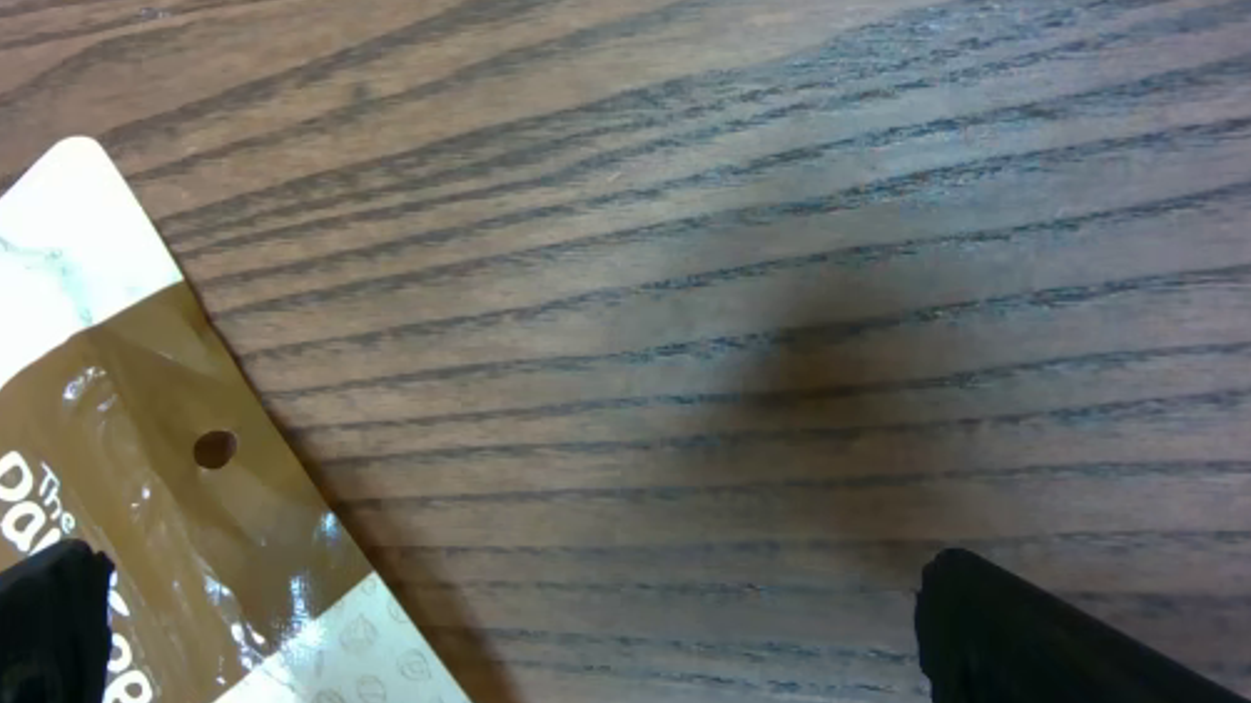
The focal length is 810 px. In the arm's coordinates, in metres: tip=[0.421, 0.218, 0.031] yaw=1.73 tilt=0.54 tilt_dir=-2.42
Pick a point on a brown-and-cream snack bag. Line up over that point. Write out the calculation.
Brown-and-cream snack bag: pixel (46, 420)
Going straight down, the gripper lands at: (604, 512)
Offset right in the image: about -0.102 m
Offset up in the image: about 0.011 m
Image right, in the arm's axes = (cos(yaw), sin(yaw)) = (cos(1.73), sin(1.73)) = (-0.159, 0.987)
Image up, in the arm's axes = (-sin(yaw), cos(yaw)) = (-0.987, -0.159)
Move = offset right * image right + offset up * image up = -0.102 * (-0.159, 0.987) + 0.011 * (-0.987, -0.159) = (0.005, -0.102) m
Goal = tip + move = (0.421, 0.218) + (0.005, -0.102) = (0.426, 0.116) m
Distance to move = sqrt(0.005^2 + (-0.102)^2) = 0.102 m
Lined up before moving (within 0.02 m)? 0.102 >= 0.02, so no
